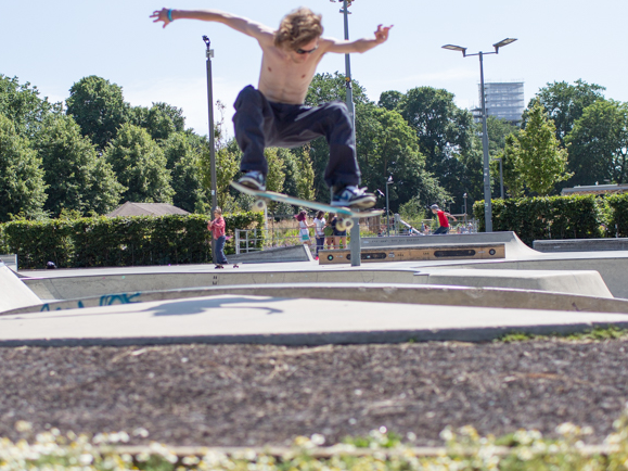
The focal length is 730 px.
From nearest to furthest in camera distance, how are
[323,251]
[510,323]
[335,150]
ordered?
[510,323] < [335,150] < [323,251]

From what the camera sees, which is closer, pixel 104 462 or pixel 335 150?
pixel 104 462

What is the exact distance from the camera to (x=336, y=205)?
6.98 m

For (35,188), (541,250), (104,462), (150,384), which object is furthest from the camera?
(35,188)

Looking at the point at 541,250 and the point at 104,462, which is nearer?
the point at 104,462

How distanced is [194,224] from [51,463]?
1059 inches

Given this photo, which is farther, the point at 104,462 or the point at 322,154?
the point at 322,154

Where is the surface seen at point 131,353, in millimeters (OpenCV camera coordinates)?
(-1109, 716, 4392)

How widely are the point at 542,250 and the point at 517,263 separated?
11.5 metres

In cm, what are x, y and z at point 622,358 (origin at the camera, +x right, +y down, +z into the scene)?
(174, 70, 428)

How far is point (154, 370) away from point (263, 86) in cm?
367

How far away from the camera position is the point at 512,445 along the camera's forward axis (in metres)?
3.07

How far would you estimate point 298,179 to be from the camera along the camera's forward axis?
52.4 m

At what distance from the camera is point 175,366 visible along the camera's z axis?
13.6 ft

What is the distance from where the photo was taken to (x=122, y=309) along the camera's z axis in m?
6.41

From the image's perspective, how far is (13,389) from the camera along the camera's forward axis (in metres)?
3.92

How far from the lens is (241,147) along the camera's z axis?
6650 mm

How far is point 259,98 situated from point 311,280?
5.12 metres

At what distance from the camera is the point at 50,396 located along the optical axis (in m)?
3.80

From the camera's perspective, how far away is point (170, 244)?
97.3 ft

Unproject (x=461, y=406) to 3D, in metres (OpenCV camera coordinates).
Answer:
(0.70, 0.82, 3.57)

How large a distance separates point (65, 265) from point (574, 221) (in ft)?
68.4

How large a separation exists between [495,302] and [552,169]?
39013 mm
